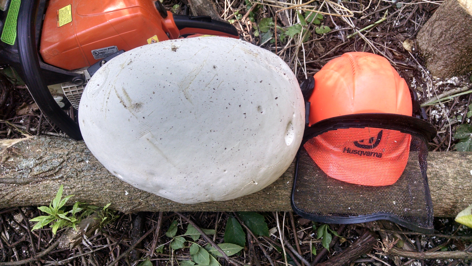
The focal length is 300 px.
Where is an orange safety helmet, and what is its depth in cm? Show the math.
Position in the image: (363, 147)
Opposite edges: (350, 53), (373, 219)
Apparent size = √((373 - 350)² + (219 - 53)²) = 168 px
True size ≈ 33.5 cm
Depth = focal length × true size / apparent size = 300 × 33.5 / 168 = 59.8 cm
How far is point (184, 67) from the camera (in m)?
0.496
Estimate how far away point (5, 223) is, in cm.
81.1
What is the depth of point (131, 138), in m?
0.491
